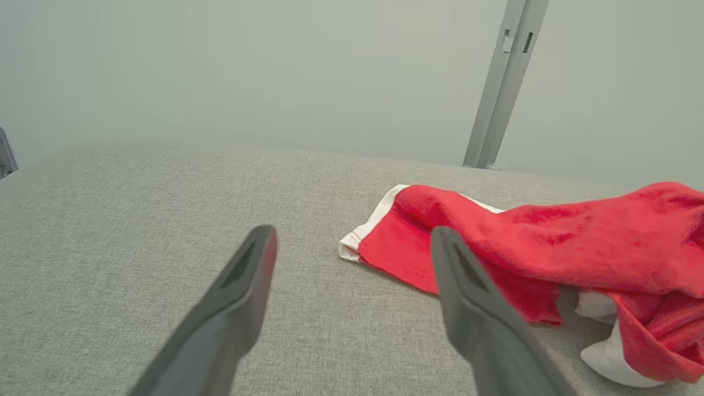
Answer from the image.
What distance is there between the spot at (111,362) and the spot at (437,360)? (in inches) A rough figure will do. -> 7 inches
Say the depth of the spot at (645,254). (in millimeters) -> 202 millimeters
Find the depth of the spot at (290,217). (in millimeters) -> 328 millimeters
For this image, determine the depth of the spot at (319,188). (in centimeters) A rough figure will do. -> 38 centimeters
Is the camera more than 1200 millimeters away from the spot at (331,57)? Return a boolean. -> false
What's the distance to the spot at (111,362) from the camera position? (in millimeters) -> 200 millimeters
